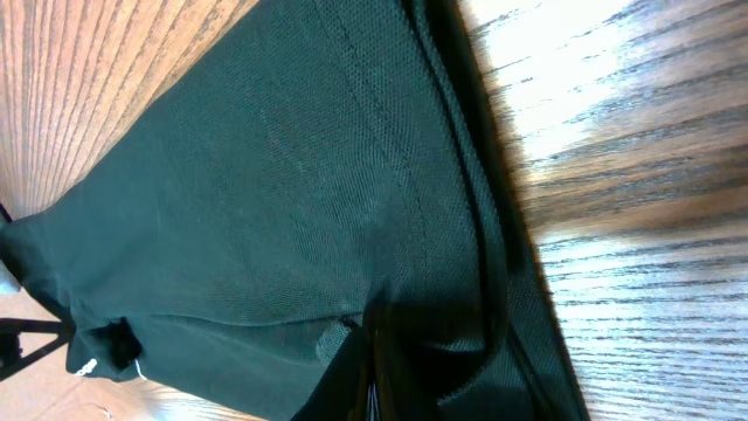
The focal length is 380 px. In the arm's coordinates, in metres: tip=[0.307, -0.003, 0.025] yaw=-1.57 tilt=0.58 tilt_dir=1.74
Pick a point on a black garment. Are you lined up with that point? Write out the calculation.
Black garment: pixel (286, 202)
Where the gripper would land: (417, 289)
Offset right in the picture ≈ -0.054 m
Offset up in the picture ≈ 0.012 m
Picture right, in the arm's axes = (cos(yaw), sin(yaw)) = (cos(-1.57), sin(-1.57)) = (0.001, -1.000)
Picture up, in the arm's axes = (-sin(yaw), cos(yaw)) = (1.000, 0.001)
Move = offset right × picture right + offset up × picture up = -0.054 × (0.001, -1.000) + 0.012 × (1.000, 0.001) = (0.012, 0.054) m
Target = tip + move = (0.307, -0.003) + (0.012, 0.054) = (0.319, 0.051) m
Length of the move = √(0.012² + 0.054²) = 0.055 m
Lined up (within 0.02 m)? 0.055 ≥ 0.02, so no
